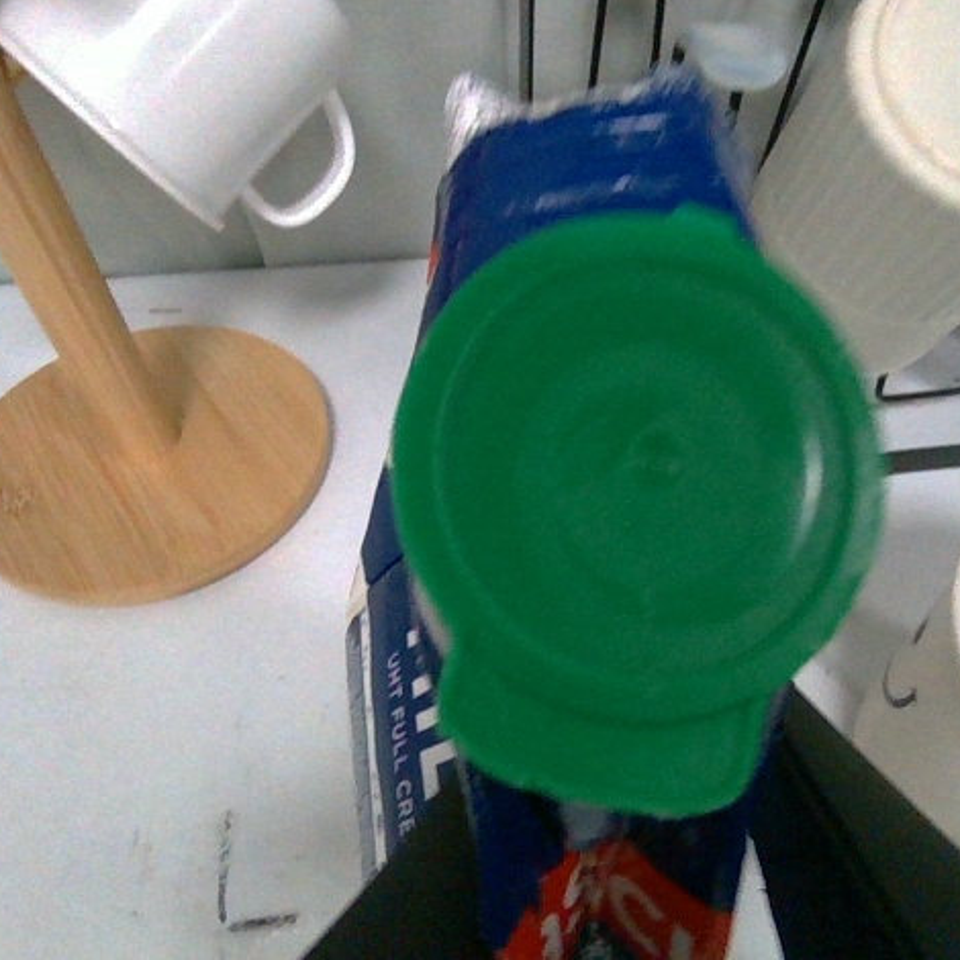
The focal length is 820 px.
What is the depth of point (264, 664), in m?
0.250
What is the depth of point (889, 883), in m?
0.064
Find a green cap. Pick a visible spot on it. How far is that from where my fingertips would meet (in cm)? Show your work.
Where the fingertips would meet: at (628, 654), depth: about 10.2 cm
Green cap: at (636, 460), depth: about 5.9 cm
Forward = object depth - fingertip depth = 5.9 - 10.2 = -4.3 cm
Right of the fingertips: about -0.3 cm
Down from the fingertips: about -2.3 cm
Total distance = sqrt(forward^2 + right^2 + down^2) = sqrt((-4.3)^2 + (-0.3)^2 + (-2.3)^2) = 4.9 cm
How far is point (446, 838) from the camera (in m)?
0.068
